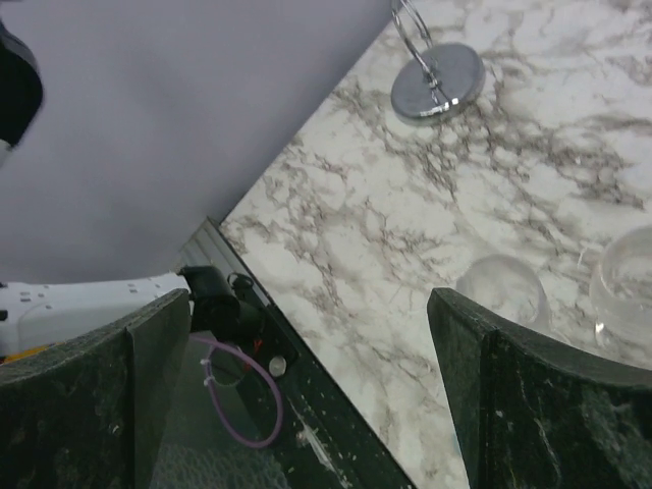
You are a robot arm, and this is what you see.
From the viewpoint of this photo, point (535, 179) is 48.4 centimetres away.
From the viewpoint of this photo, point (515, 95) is 54.6 centimetres away.
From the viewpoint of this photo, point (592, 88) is 49.2 centimetres away.
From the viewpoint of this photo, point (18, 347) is 39.0 centimetres away.
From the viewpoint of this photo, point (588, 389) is 6.1 centimetres away.
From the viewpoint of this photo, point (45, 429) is 7.1 centimetres away.
